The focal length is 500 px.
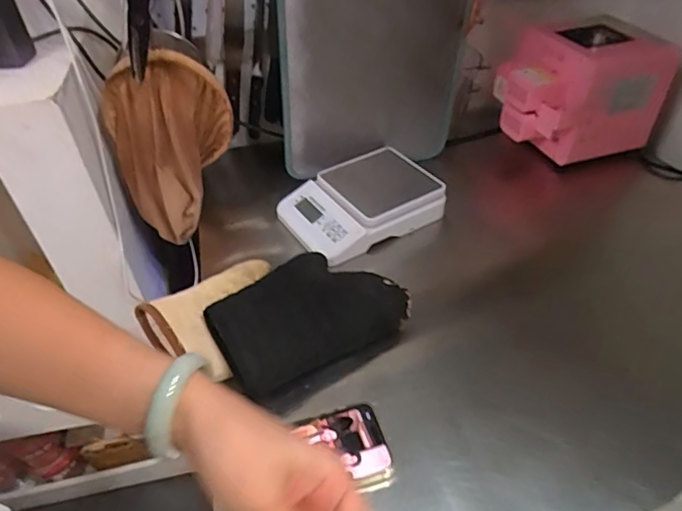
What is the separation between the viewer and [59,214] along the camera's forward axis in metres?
0.71

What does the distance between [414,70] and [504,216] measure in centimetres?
33.6

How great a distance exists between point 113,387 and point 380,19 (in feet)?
2.04

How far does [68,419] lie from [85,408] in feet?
3.14

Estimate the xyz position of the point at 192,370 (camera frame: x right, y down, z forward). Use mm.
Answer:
(-89, 69, 300)

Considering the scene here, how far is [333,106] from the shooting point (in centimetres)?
83.9

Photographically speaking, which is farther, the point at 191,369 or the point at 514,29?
the point at 514,29

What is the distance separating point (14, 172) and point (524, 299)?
0.92 m

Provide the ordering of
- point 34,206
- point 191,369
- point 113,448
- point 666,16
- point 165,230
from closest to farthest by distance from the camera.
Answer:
point 191,369 → point 34,206 → point 165,230 → point 666,16 → point 113,448

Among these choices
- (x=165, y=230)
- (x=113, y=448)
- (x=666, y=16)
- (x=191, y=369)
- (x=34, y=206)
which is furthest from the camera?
(x=113, y=448)

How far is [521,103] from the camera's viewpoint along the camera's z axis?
0.81 metres

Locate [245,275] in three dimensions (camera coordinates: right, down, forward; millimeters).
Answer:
(-123, 25, 644)

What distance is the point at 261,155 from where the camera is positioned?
1006 millimetres

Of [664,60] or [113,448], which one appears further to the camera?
[113,448]

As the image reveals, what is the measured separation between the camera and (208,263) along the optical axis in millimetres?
875

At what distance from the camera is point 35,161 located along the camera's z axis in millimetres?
667

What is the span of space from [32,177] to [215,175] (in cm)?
43.3

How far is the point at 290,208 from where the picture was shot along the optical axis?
770 millimetres

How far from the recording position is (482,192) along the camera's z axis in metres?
0.95

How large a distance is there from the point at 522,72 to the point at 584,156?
17.7cm

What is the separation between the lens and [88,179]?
0.70 m

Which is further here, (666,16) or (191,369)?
(666,16)

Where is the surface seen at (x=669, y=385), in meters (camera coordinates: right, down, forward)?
(0.591, 0.234, 0.912)
